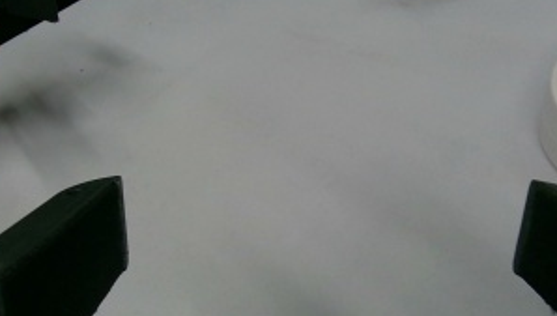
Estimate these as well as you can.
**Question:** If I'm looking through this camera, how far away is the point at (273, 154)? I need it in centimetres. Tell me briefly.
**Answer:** The point at (273, 154) sits about 24.1 cm away.

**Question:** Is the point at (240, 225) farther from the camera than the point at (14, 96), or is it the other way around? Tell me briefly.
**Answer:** The point at (14, 96) is deeper.

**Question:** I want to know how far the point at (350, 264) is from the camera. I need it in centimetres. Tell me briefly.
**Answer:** The point at (350, 264) sits about 18.2 cm away.

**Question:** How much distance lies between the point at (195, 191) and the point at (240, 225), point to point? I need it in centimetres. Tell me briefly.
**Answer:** roughly 4.2 cm

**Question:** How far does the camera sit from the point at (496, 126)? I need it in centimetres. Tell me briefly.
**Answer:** Around 20.6 cm.

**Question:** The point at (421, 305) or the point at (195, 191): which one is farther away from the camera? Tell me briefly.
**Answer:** The point at (195, 191), by depth.

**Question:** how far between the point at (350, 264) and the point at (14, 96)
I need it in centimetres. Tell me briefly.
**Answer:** The distance is about 38.1 cm.

